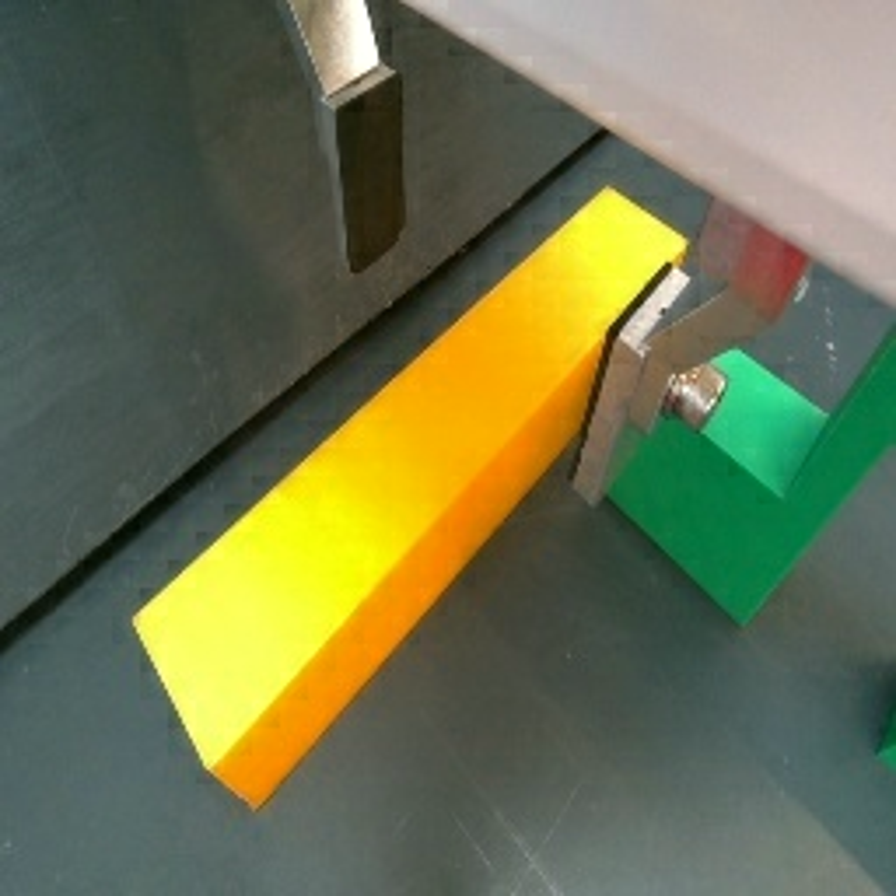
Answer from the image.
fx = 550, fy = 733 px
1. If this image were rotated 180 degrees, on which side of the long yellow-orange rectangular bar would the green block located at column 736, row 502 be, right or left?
left
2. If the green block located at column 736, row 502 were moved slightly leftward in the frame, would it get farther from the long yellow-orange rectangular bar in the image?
no
